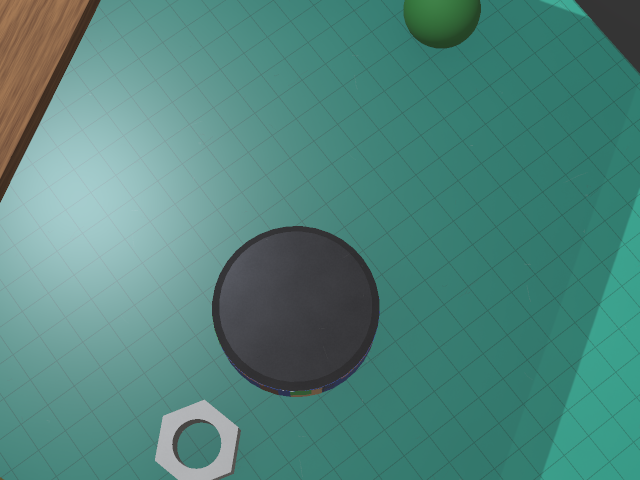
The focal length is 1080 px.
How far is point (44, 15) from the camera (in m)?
0.603
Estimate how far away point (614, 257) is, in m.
0.585
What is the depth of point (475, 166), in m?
0.598
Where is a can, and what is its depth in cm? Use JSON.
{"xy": [296, 311], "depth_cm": 54.1}
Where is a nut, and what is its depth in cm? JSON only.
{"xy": [176, 428], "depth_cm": 54.1}
